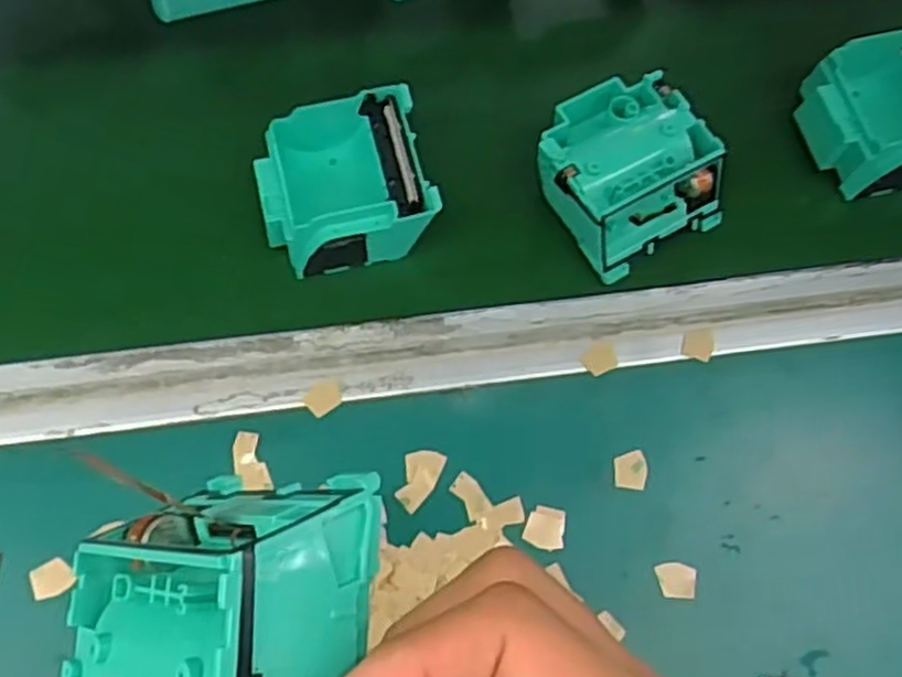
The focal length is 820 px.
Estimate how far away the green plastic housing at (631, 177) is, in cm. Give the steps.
Edges: (612, 77), (699, 232)
Physical span ~ 8.7 cm
Span in pixels = sqrt((699 - 612)**2 + (232 - 77)**2) = 178 px
Depth = focal length * physical span / span in pixels = 820 * 8.7 / 178 = 40.1 cm
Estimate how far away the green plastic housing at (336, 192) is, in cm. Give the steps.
Edges: (266, 236), (439, 190)
Physical span ~ 8.6 cm
Span in pixels = sqrt((439 - 266)**2 + (236 - 190)**2) = 179 px
Depth = focal length * physical span / span in pixels = 820 * 8.6 / 179 = 39.4 cm
